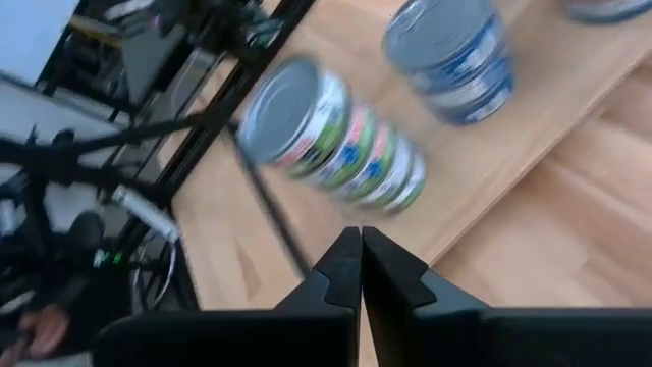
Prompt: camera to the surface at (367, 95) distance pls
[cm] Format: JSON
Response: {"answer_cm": 46.7}

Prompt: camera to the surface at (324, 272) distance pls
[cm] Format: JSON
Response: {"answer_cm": 7.3}

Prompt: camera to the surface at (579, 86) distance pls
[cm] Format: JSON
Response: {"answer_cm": 26.8}

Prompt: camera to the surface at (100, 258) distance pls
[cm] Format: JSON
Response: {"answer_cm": 75.4}

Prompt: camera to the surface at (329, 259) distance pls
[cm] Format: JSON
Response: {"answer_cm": 8.0}

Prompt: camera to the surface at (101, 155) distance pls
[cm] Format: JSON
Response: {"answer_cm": 60.0}

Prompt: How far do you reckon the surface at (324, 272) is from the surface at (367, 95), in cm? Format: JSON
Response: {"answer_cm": 42.3}

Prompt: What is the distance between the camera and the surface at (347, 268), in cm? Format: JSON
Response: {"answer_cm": 7.5}

